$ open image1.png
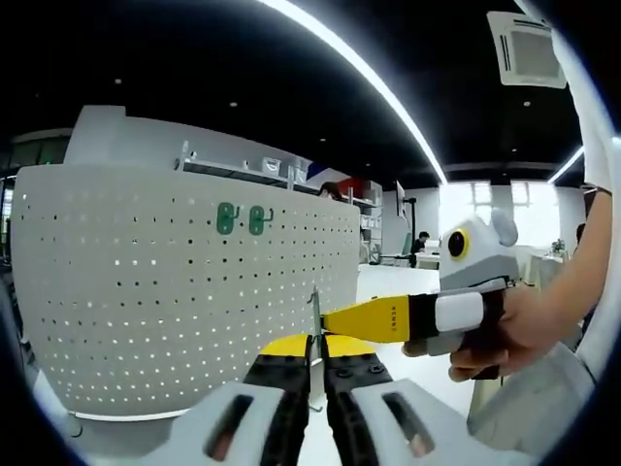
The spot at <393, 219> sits 5.24 m from the camera.
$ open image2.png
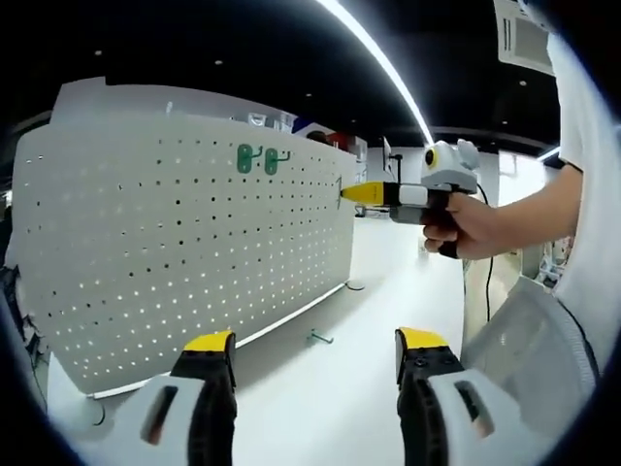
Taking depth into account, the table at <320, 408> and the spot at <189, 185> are 0.34 m apart.
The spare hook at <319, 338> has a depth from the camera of 0.35 m.
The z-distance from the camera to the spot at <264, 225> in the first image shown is 0.32 m.
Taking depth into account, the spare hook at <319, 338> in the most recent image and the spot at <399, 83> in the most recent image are 3.04 m apart.
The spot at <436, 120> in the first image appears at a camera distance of 2.50 m.
